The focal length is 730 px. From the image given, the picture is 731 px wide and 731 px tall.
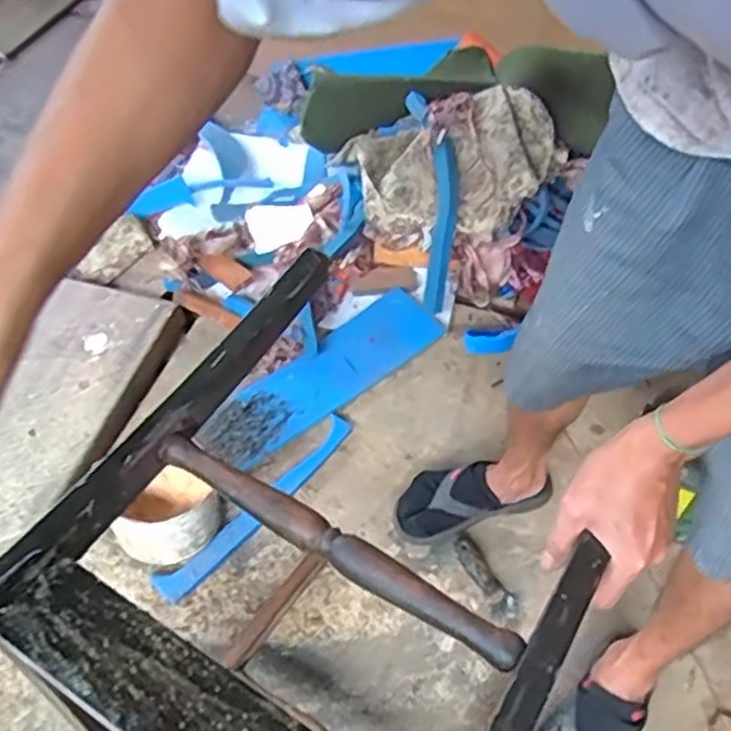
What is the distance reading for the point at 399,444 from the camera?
50.54 inches

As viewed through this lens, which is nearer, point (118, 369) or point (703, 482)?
point (703, 482)

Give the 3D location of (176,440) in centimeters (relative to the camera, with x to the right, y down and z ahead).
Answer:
(-15.1, 6.0, 58.1)

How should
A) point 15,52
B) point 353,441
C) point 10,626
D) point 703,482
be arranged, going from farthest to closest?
point 15,52
point 353,441
point 703,482
point 10,626

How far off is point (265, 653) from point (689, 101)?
0.881 m

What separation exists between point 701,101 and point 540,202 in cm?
87.6

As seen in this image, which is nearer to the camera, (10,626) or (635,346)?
(10,626)

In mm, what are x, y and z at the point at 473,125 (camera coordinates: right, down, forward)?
(204, -455, 1381)

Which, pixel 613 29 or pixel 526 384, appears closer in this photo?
pixel 613 29

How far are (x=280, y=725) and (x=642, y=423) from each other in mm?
311

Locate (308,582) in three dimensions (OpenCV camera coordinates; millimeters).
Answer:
(-84, 320, 1074)

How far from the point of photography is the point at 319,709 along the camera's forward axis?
1003 millimetres

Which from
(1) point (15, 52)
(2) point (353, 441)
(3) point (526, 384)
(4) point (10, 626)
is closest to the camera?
(4) point (10, 626)

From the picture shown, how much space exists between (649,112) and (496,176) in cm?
84.2

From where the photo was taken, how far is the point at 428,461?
125.6cm

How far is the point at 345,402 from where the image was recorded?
1.325 m

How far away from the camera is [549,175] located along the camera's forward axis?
4.550 feet

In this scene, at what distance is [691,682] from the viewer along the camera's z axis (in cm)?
103.1

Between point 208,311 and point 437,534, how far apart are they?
63.0 centimetres

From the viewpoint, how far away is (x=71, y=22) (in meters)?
2.421

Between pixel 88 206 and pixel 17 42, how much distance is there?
2.325 m

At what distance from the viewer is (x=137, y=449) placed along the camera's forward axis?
0.566 metres

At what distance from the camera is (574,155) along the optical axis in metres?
1.410
